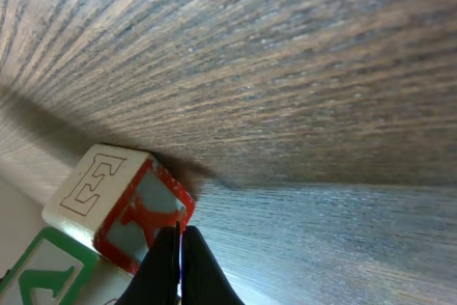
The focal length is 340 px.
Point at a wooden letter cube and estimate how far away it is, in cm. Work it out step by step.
Pixel: (119, 199)
Opposite edges: (90, 247), (157, 162)
Apparent size = √((157 − 90)² + (247 − 162)²) = 108 px
Physical size ≈ 2.9 cm
Depth = focal length × physical size ÷ apparent size = 340 × 2.9 ÷ 108 = 9.1 cm
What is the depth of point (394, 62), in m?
0.04
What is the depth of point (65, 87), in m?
0.09
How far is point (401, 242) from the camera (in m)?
0.07
